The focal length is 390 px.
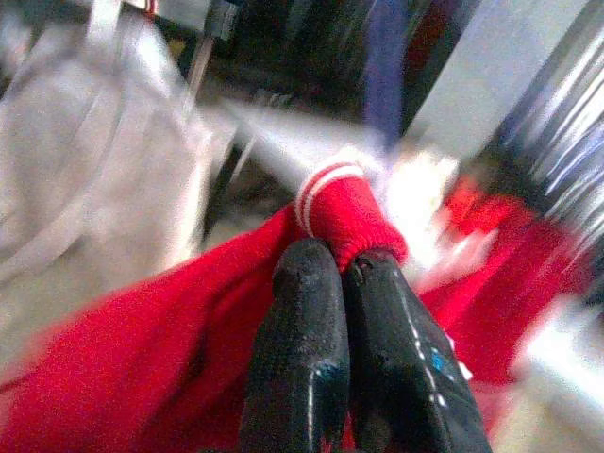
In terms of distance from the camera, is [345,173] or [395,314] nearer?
[395,314]

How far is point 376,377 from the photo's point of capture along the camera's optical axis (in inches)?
2.40

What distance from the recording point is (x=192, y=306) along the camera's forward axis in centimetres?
10.9

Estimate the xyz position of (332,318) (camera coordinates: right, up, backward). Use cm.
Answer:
(0.5, -1.5, -6.4)

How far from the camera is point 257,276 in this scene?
10.8 cm

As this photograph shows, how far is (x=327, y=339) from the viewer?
0.06 meters

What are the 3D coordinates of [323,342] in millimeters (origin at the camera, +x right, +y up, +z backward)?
(3, -18, -60)

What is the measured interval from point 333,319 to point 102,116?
56.3 cm

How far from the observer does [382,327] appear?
64 millimetres

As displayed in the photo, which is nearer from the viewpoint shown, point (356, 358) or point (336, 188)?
point (356, 358)

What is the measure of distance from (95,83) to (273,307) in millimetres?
564

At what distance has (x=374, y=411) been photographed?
6.0 cm

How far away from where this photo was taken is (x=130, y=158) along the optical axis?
20.91 inches

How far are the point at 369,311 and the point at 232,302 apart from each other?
5.1 centimetres

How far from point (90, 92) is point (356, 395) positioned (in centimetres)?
58.3

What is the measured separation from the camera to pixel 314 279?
0.07 meters

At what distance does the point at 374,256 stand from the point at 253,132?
2.611ft

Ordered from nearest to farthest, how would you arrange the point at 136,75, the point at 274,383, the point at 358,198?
the point at 274,383
the point at 358,198
the point at 136,75

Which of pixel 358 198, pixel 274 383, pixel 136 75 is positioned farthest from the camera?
pixel 136 75

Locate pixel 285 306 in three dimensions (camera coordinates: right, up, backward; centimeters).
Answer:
(-0.3, -1.4, -6.6)

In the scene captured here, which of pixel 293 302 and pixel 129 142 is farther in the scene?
pixel 129 142

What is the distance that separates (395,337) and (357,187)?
0.04 m

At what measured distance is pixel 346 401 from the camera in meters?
0.06
